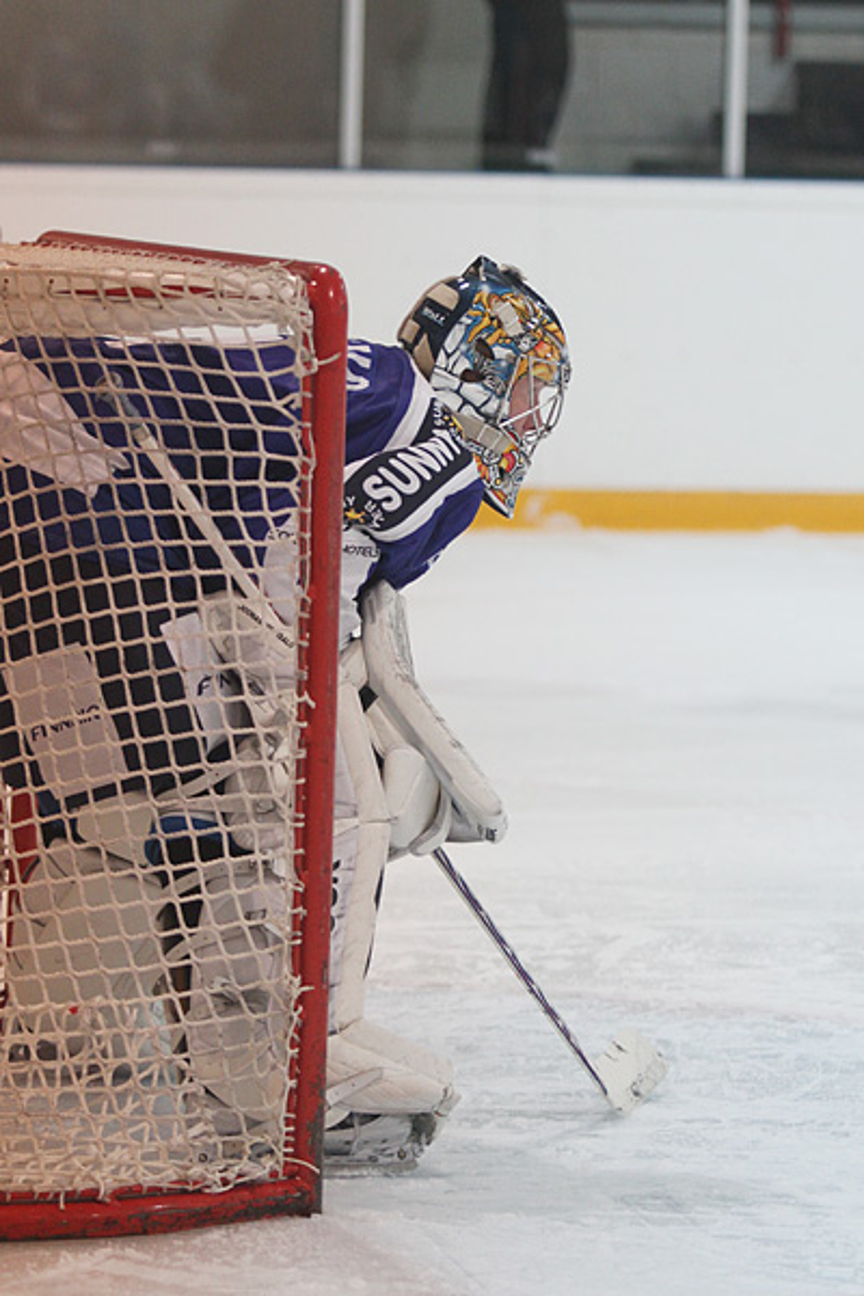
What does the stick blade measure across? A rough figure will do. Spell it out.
nine centimetres
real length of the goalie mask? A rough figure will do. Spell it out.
thirty-three centimetres
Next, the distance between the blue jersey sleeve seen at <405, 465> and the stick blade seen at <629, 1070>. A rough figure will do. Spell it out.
eighty-six centimetres
